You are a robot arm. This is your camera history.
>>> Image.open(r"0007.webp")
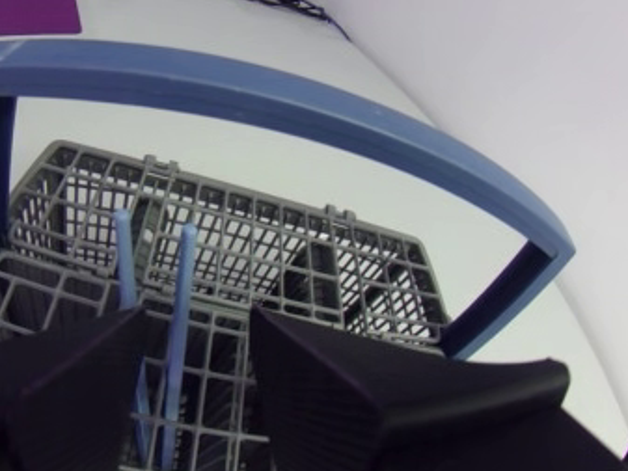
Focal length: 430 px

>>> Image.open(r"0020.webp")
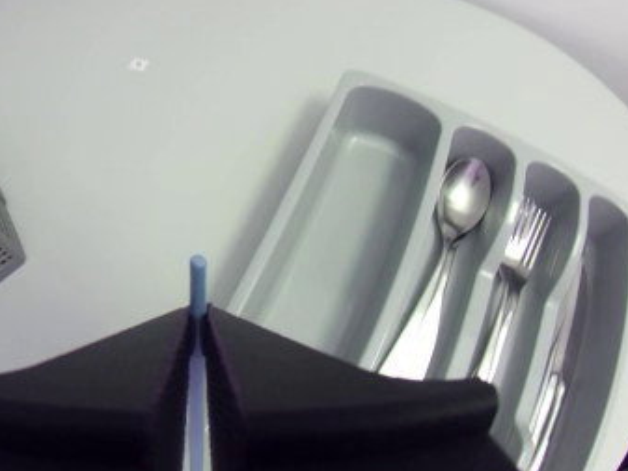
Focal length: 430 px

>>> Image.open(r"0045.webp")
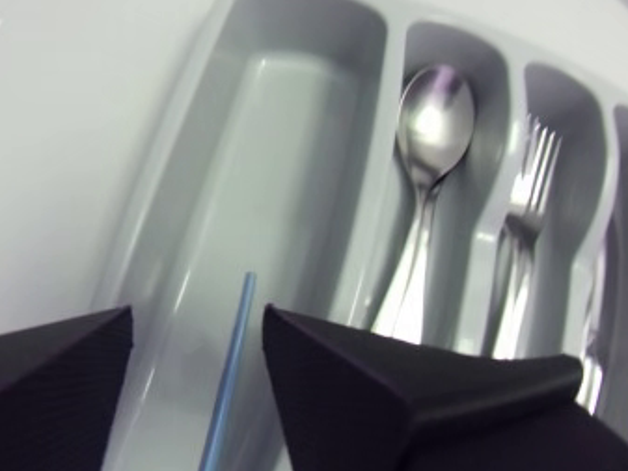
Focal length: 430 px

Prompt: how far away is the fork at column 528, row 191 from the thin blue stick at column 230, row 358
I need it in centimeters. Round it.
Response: 18

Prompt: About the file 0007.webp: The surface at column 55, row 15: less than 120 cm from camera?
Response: Yep

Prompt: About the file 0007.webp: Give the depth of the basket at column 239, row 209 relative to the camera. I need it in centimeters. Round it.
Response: 21

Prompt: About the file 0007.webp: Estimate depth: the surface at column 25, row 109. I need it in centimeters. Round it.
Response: 34

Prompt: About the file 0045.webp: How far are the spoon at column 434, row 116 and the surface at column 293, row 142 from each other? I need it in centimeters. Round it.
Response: 8

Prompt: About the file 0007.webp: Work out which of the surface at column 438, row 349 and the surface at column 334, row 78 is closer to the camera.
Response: surface at column 438, row 349

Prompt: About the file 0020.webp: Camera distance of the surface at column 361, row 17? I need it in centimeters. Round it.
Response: 42

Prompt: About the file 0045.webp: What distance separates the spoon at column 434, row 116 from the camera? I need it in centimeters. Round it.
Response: 21

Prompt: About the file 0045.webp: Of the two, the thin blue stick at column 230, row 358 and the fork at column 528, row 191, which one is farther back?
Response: fork

